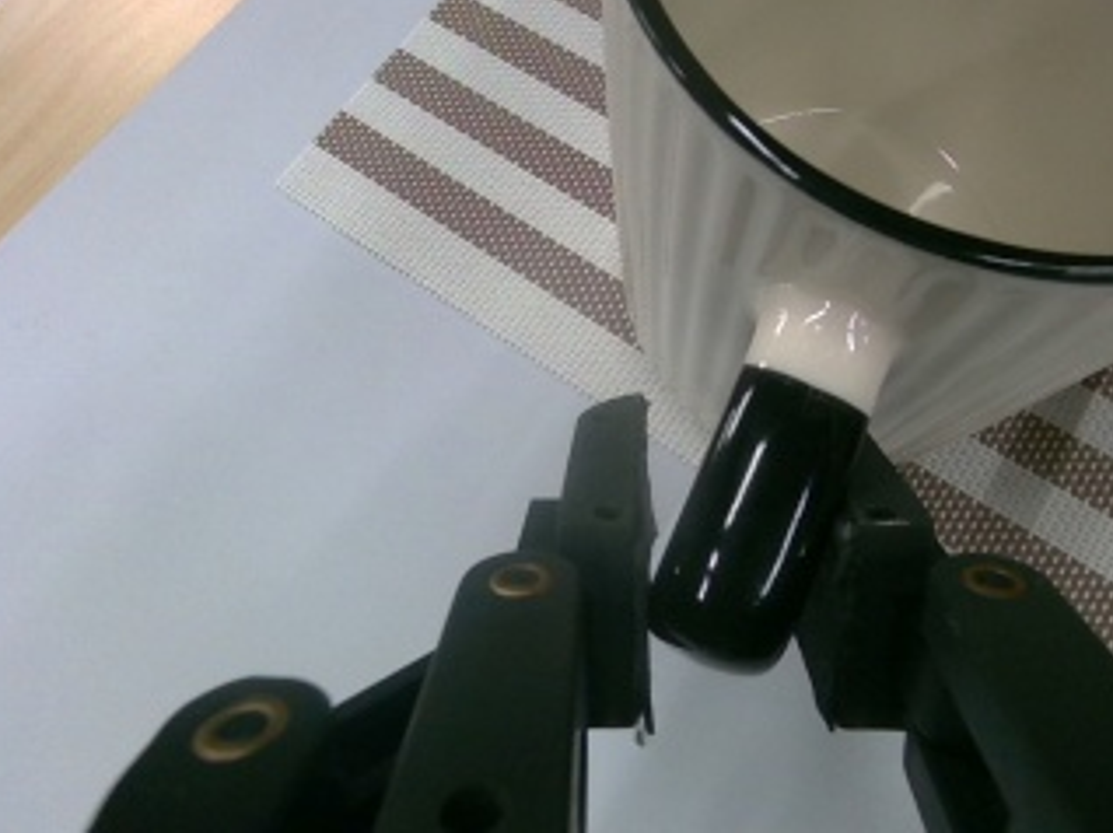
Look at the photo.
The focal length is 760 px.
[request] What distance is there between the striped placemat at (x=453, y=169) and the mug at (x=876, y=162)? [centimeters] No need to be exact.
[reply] Approximately 10 centimeters.
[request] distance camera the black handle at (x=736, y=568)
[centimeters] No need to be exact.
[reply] Roughly 6 centimeters.
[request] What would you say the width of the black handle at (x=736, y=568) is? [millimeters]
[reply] About 12 millimeters, judging by the image.
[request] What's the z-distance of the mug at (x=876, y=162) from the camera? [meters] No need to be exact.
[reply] Around 0.17 meters.
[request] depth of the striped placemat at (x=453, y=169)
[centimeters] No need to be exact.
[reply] About 19 centimeters from the camera.
